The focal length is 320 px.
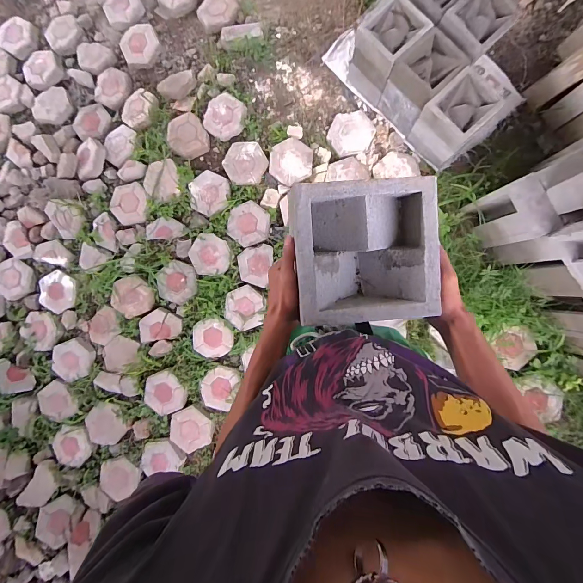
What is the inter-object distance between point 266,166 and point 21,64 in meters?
1.463

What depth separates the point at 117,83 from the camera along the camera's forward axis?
1570 mm

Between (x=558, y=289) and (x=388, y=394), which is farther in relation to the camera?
(x=558, y=289)

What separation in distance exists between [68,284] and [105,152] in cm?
66.5

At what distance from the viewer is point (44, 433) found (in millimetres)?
1486

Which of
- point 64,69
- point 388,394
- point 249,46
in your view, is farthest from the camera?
point 64,69

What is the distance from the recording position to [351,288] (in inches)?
20.30

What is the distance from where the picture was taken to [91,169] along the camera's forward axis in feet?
5.001

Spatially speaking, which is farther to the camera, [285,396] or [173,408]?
[173,408]

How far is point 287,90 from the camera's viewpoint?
1.480 meters

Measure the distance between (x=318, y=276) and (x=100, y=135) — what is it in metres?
1.675

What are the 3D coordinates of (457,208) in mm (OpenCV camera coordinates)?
(697, -354, 1387)

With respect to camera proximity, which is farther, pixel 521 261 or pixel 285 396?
pixel 521 261

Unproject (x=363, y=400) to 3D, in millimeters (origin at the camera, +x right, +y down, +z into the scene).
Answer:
(74, 113, 352)

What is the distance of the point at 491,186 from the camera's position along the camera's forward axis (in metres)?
1.347

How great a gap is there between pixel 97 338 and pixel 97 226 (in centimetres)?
53.8

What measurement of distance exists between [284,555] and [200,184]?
1500 mm

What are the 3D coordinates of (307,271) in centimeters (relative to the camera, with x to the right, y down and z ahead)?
(2.1, -2.9, 44.8)

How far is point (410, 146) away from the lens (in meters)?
1.436

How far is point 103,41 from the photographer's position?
1559 mm

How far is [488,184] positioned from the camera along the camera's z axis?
1.343 metres

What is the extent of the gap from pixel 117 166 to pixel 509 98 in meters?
1.792

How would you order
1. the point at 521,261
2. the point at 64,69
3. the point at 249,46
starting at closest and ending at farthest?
the point at 521,261 < the point at 249,46 < the point at 64,69
